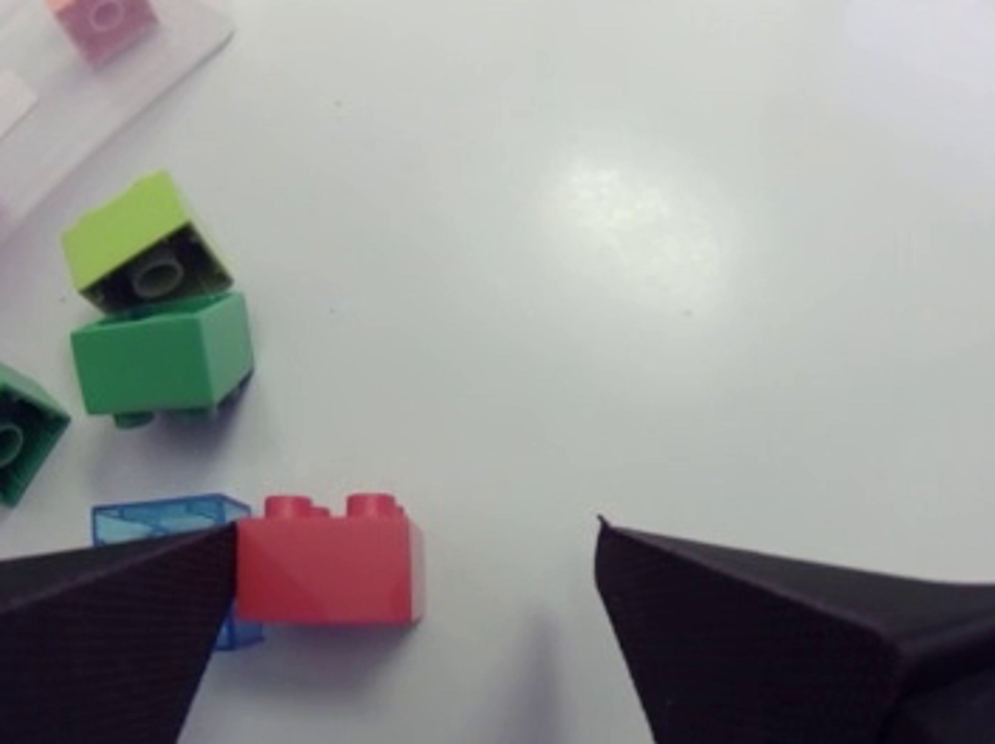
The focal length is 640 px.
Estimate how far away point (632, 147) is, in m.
0.17
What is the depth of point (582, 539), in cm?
13.5
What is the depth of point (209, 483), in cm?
14.6
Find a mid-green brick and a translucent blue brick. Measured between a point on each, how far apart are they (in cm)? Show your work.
Mid-green brick: pixel (164, 362), depth ≈ 12.2 cm
Translucent blue brick: pixel (125, 522), depth ≈ 12.2 cm
Offset in the image plane ≈ 3.5 cm
Depth offset = 12.2 - 12.2 = 0.0 cm
Distance = sqrt(offset in the image plane^2 + depth offset^2) = sqrt(3.5^2 + 0.0^2) = 3.5 cm
